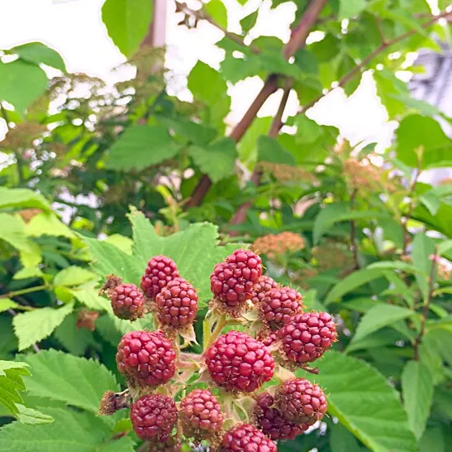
Quick one: depth of the raspberry cluster at pixel [221, 369]? Give it in millimetres. No need to be exact. Leave out the unit.
223
I wonder if the red raspberry at pixel [238, 362] is further away from the camera than the spot at pixel [35, 386]. (Y/N)
N.
What's the depth of the green leaf at pixel [369, 410] in this frame? Give it in millimetres. No need to be exact. Leave out the unit.
290
I'd like the distance from the camera to the spot at pixel [441, 229]. Give it in millimetres. No need to be exact. Leave out the unit.
430
Distance of the spot at pixel [271, 402] from camera < 300 mm? (Y/N)
Y.
distance camera the spot at pixel [284, 305]
Give it in millimetres. No need to be exact. Leave out the unit.
242
From the red raspberry at pixel [238, 362], how far is the green leaf at pixel [369, 410]? Give it in millimetres. No need to be exact. Leave out the unit.
91
